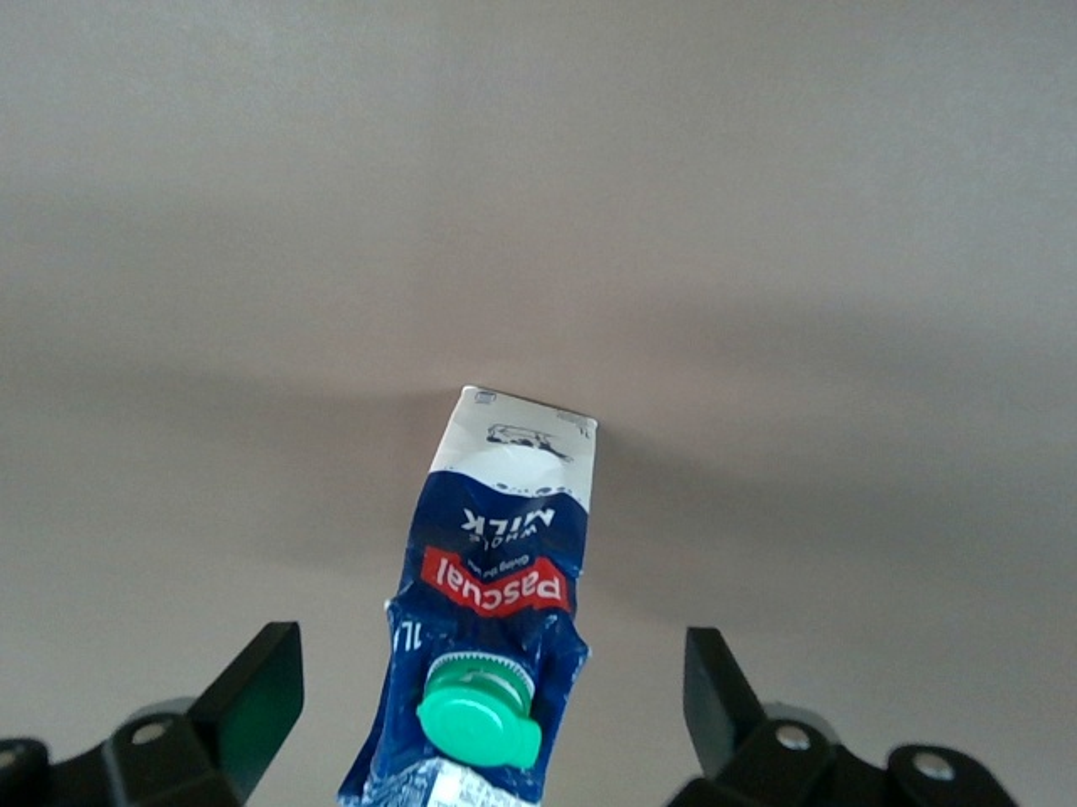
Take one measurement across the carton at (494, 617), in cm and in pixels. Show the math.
True size ≈ 5.5 cm
Opposite edges: (396, 592), (583, 641)
Size in the image = √((583 - 396)² + (641 - 592)²) = 193 px
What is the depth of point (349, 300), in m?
0.34
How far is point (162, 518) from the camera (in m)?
0.39
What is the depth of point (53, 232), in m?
0.34
